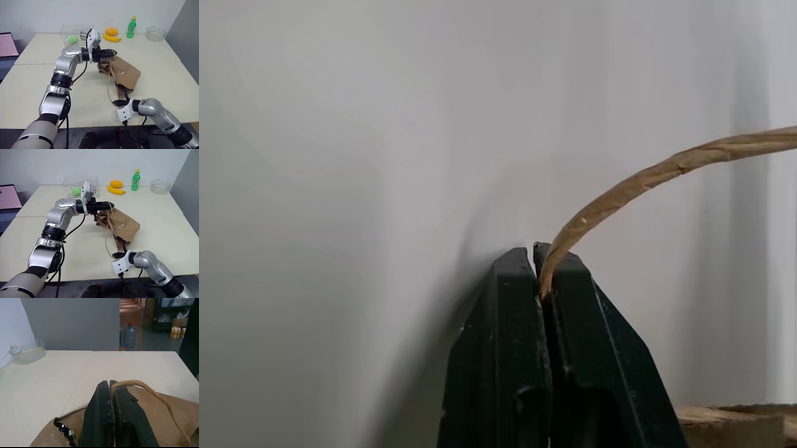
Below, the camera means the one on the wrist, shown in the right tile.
From where the picture was taken, point (x=333, y=204) is about 7.0 cm away.
For point (x=764, y=281) versus point (x=575, y=33), closer to the camera is point (x=575, y=33).
Point (x=306, y=252) sits 6.7 cm from the camera.
Point (x=340, y=430) appears at a camera distance of 7.0 cm.
The straight-line distance between point (x=441, y=82) and point (x=333, y=204) is 3.5 cm.
The range from the camera to point (x=441, y=82) is 8.7 cm.
